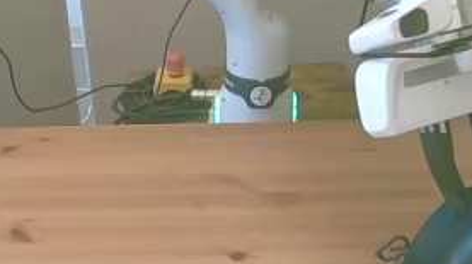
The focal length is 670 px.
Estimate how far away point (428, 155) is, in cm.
64.6
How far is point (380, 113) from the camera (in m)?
0.602
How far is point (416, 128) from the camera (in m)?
0.642
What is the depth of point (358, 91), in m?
0.626
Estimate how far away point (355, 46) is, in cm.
63.1
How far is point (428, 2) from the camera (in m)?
0.597
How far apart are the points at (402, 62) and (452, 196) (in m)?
0.141
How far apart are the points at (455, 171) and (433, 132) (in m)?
0.045
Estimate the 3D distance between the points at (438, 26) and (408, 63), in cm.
4.1
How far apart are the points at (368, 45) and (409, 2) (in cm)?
5.5
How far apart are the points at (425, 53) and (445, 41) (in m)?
0.028
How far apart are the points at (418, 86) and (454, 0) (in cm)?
8.0
